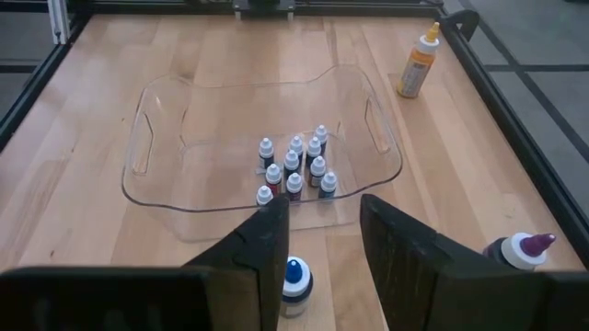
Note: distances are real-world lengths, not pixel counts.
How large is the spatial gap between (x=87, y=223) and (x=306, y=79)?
37.9 cm

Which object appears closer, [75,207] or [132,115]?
[75,207]

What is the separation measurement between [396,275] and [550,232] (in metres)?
0.41

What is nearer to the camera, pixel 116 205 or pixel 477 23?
pixel 116 205

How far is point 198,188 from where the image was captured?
14.82 inches

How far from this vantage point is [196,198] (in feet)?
1.21

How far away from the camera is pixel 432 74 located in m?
0.54

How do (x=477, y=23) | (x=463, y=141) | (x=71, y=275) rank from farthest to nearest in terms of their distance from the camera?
(x=477, y=23), (x=463, y=141), (x=71, y=275)

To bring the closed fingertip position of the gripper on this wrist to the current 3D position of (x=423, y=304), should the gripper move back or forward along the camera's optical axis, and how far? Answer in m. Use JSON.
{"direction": "back", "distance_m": 0.047}

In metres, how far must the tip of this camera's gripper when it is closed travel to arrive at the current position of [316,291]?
0.23

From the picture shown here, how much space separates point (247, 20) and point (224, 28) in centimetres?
5.4

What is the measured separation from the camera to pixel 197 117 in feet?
1.48

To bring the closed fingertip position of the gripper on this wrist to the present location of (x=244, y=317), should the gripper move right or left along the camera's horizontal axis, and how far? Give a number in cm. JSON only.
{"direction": "left", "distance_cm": 2.0}

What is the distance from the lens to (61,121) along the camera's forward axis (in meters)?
0.43

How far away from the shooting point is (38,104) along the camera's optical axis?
45.3cm

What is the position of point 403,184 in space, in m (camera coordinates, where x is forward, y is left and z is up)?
(0.395, -0.143, -0.024)

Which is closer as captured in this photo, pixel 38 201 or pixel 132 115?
pixel 38 201

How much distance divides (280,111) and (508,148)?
346mm

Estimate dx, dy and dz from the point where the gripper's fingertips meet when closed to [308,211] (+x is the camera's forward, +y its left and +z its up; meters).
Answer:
(0.256, -0.006, -0.036)

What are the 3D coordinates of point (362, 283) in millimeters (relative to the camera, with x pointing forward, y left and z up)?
(316, -71, -124)

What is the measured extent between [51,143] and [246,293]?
0.48 metres

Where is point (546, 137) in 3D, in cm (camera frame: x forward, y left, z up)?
(171.6, -145.7, 16.7)

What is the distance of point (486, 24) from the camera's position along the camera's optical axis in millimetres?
2499

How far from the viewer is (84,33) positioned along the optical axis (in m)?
0.57

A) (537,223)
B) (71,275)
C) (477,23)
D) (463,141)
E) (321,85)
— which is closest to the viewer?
(71,275)

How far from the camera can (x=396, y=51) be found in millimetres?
581

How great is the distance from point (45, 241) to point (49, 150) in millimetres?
142
